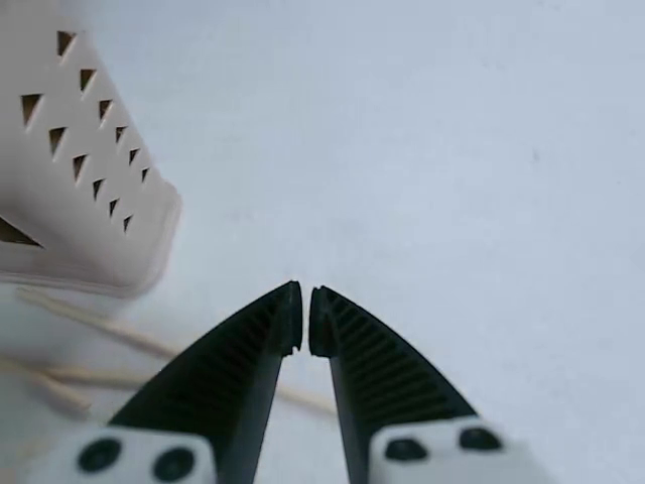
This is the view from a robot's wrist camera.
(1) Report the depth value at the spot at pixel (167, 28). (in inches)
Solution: 14.1 inches
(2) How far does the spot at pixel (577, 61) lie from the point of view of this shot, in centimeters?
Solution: 34.5 centimeters
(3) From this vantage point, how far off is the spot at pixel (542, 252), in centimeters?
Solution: 27.4 centimeters
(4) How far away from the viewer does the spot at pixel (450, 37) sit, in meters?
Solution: 0.355 meters
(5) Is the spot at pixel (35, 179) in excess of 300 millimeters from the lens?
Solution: no
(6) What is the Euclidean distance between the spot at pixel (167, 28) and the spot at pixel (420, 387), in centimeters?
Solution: 36.1 centimeters
